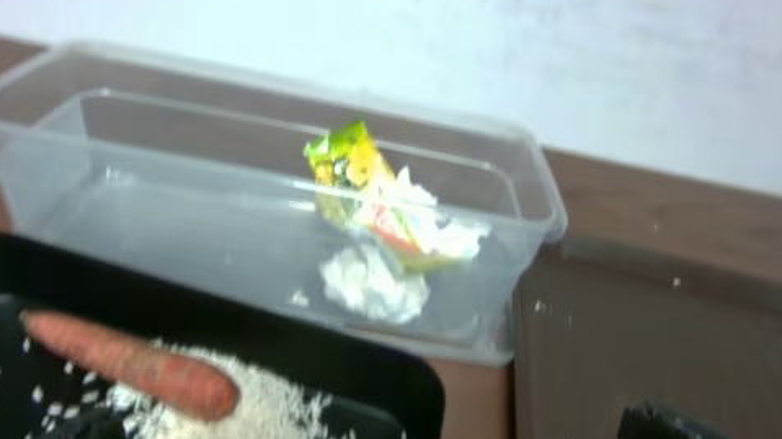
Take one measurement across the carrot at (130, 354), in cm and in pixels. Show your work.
Real span ~ 2.1 cm
Edges: (119, 380), (138, 339)
Span in the image = sqrt((138 - 119)**2 + (380 - 339)**2) = 45 px
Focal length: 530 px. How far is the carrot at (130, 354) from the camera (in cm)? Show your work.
Depth = focal length * real span / span in the image = 530 * 2.1 / 45 = 24.7 cm
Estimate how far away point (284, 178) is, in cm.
26.2
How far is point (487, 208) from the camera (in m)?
0.38
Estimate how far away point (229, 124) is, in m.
0.38
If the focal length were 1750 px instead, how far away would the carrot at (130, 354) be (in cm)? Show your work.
Depth = focal length * real span / span in the image = 1750 * 2.1 / 45 = 81.7 cm
